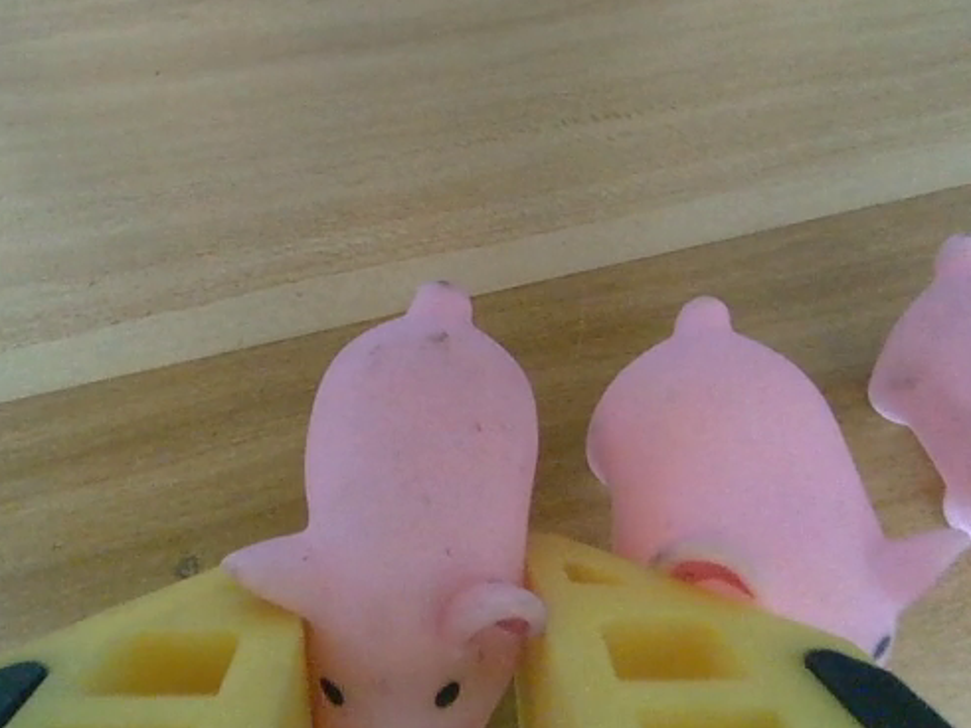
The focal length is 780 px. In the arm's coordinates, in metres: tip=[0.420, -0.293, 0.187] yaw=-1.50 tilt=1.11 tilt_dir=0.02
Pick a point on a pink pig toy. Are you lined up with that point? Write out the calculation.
Pink pig toy: at (420, 487)
Where the gripper would land, going straight down: (423, 577)
Error right in the picture ≈ -0.002 m
Error up in the picture ≈ 0.001 m
Picture right, in the arm's axes = (cos(yaw), sin(yaw)) = (cos(-1.50), sin(-1.50)) = (0.071, -0.997)
Picture up, in the arm's axes = (-sin(yaw), cos(yaw)) = (0.997, 0.071)
Move = error right × picture right + error up × picture up = -0.002 × (0.071, -0.997) + 0.001 × (0.997, 0.071) = (0.001, 0.002) m
New position = tip + move = (0.420, -0.293) + (0.001, 0.002) = (0.421, -0.291) m
Length of the move = √(0.001² + 0.002²) = 0.002 m
Lined up (within 0.02 m)? 0.002 < 0.02, so yes
